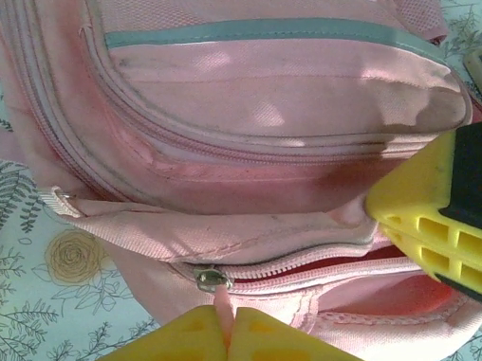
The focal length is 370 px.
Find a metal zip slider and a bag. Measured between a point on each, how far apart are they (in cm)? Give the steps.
Metal zip slider: pixel (207, 281), depth ≈ 13.1 cm
Bag: pixel (209, 120), depth ≈ 15.3 cm
Difference across the image ≈ 6.1 cm
Depth difference = 15.3 - 13.1 = 2.2 cm
Total distance = sqrt(difference across the image^2 + depth difference^2) = sqrt(6.1^2 + 2.2^2) = 6.5 cm
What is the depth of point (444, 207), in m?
0.114
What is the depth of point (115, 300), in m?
0.253
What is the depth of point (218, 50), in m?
0.165
